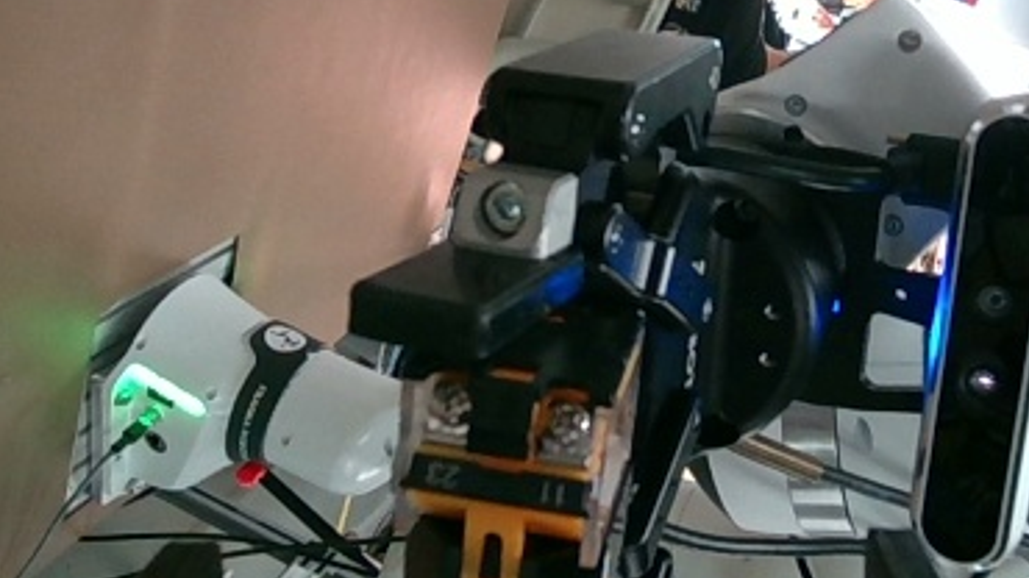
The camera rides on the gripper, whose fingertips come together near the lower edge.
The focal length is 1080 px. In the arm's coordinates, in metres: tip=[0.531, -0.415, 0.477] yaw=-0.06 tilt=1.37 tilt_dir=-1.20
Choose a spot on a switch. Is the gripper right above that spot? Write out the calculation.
Switch: pixel (515, 509)
Spot straight below the gripper: (552, 552)
Offset right in the picture ≈ 0.003 m
Offset up in the picture ≈ 0.024 m
Picture right, in the arm's axes = (cos(yaw), sin(yaw)) = (cos(-0.06), sin(-0.06)) = (0.998, -0.060)
Picture up, in the arm's axes = (-sin(yaw), cos(yaw)) = (0.060, 0.998)
Move = offset right × picture right + offset up × picture up = 0.003 × (0.998, -0.060) + 0.024 × (0.060, 0.998) = (0.004, 0.024) m
Target = tip + move = (0.531, -0.415) + (0.004, 0.024) = (0.535, -0.391) m
Length of the move = √(0.004² + 0.024²) = 0.024 m
Lined up (within 0.02 m)? 0.024 ≥ 0.02, so no
